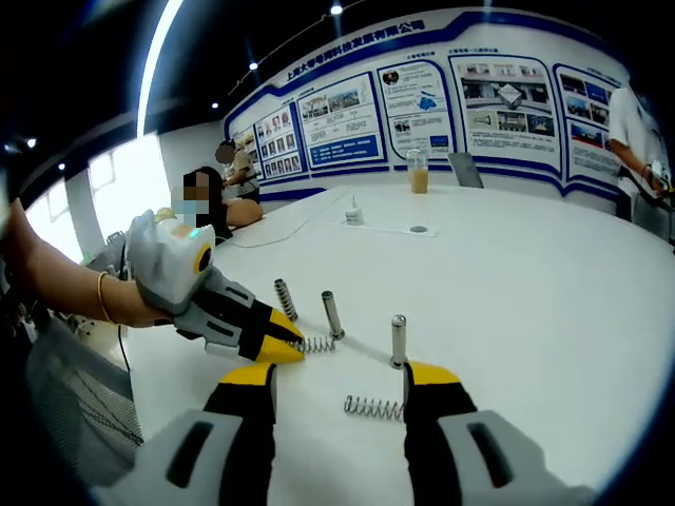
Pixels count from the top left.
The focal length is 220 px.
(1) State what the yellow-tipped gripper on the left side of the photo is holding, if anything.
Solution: It is holding a small metal coil spring.
(2) the depth at pixel (365, 351)? (in m) Answer in a sentence.
Solution: The z-distance from the camera to pixel (365, 351) is 0.211 m.
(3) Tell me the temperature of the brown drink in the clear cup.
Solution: I can't tell how warm or cold the drink is from a photo.
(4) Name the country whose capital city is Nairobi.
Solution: Nairobi is the capital of Kenya.
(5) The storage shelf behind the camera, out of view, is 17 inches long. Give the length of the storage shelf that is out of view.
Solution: The storage shelf is 17 inches long.
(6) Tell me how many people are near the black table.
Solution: The table is white, not black.
